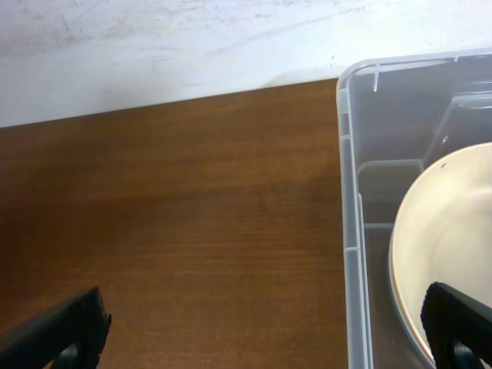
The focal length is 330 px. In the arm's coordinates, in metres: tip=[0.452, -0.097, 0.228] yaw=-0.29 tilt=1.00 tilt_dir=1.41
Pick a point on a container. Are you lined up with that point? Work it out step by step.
Container: pixel (427, 106)
Where the gripper would land if lowered vertically: (318, 354)
Error right in the image ≈ 0.111 m
Error up in the image ≈ 0.183 m
Image right, in the arm's axes = (cos(yaw), sin(yaw)) = (cos(-0.29), sin(-0.29)) = (0.958, -0.286)
Image up, in the arm's axes = (-sin(yaw), cos(yaw)) = (0.286, 0.958)
Move = error right × image right + error up × image up = 0.111 × (0.958, -0.286) + 0.183 × (0.286, 0.958) = (0.159, 0.144) m
New position = tip + move = (0.452, -0.097) + (0.159, 0.144) = (0.611, 0.047) m
Length of the move = √(0.159² + 0.144²) = 0.215 m
Lined up (within 0.02 m)? 0.215 ≥ 0.02, so no
